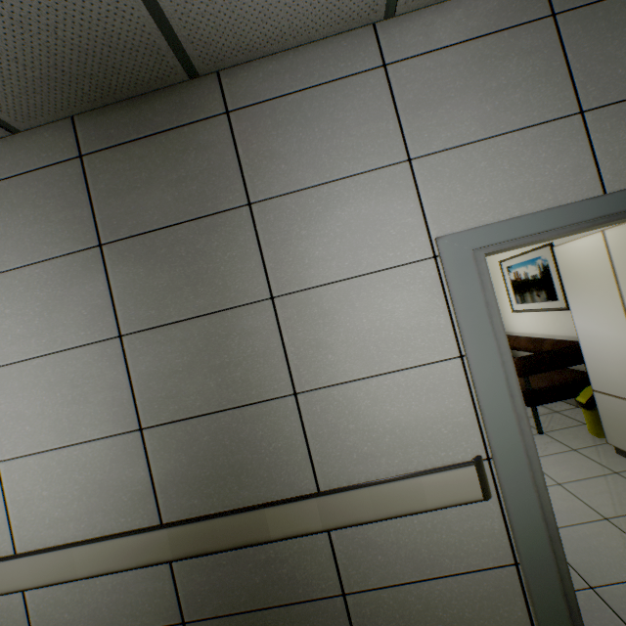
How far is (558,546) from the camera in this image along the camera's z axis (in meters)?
1.43

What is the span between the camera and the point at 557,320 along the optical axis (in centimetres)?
426

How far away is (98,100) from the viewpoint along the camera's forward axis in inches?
62.4

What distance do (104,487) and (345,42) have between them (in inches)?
101

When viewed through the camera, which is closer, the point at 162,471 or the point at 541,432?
the point at 162,471

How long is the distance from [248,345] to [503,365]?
1205mm

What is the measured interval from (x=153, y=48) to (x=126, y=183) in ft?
2.01

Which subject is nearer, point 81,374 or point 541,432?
point 81,374

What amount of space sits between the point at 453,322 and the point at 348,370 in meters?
0.55

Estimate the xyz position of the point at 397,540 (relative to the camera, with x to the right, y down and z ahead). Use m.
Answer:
(0.40, 1.08, 1.49)

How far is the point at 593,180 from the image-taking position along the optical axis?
1455 millimetres

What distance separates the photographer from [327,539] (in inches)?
59.5

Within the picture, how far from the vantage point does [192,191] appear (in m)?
1.60

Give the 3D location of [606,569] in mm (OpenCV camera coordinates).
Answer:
(1848, 1614, 1968)

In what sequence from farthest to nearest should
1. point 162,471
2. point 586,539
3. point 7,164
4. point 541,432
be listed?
1. point 541,432
2. point 586,539
3. point 7,164
4. point 162,471

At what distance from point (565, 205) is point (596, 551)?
2326 millimetres

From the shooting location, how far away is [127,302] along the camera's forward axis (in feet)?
5.30

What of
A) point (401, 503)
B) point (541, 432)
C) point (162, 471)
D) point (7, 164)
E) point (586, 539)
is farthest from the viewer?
point (541, 432)

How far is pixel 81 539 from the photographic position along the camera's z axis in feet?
5.27

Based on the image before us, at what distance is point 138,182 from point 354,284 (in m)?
1.24

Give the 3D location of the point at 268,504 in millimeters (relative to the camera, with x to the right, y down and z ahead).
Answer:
(-212, 913, 1494)

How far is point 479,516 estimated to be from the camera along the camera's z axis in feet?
4.79

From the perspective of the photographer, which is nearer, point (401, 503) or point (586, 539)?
point (401, 503)
